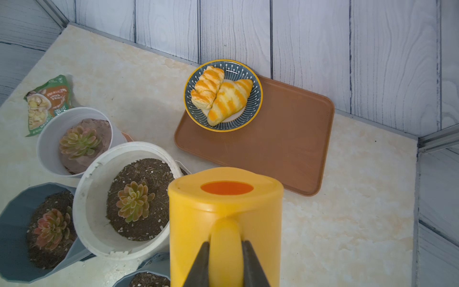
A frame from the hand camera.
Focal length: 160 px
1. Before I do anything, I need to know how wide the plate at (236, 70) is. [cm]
20.5 centimeters.
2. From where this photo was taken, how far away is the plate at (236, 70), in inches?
17.0 inches.
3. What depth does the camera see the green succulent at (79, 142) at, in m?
0.303 meters.
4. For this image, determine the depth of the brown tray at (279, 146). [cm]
41.7 centimeters.
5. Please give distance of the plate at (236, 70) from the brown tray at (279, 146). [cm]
22.3 centimeters.
